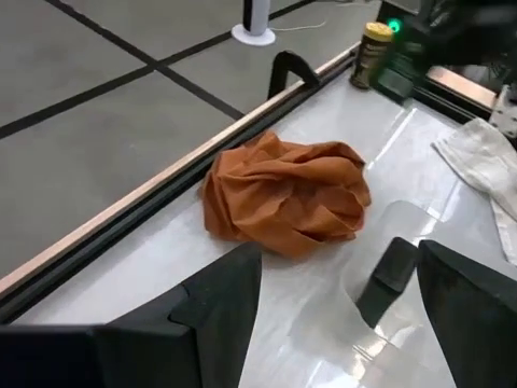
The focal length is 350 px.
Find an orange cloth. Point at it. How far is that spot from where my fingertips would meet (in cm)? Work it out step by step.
Where the fingertips would meet: at (343, 258), depth ≈ 11.0 cm
Orange cloth: at (283, 192), depth ≈ 38.4 cm
Forward = object depth - fingertip depth = 38.4 - 11.0 = 27.4 cm
Right of the fingertips ≈ -4.0 cm
Down from the fingertips ≈ -2.4 cm
Straight-line distance = sqrt(forward^2 + right^2 + down^2) = sqrt(27.4^2 + (-4.0)^2 + (-2.4)^2) = 27.8 cm
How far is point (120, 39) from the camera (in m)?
2.137
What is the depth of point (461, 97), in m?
0.671
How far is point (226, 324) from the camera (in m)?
0.073
